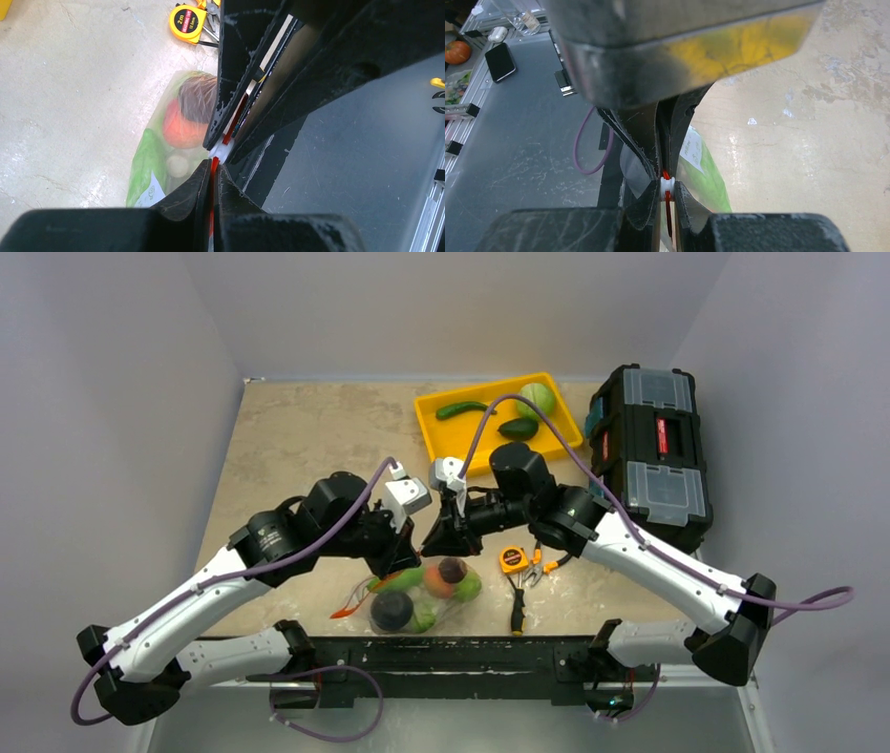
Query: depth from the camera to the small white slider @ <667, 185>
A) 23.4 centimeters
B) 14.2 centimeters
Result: B) 14.2 centimeters
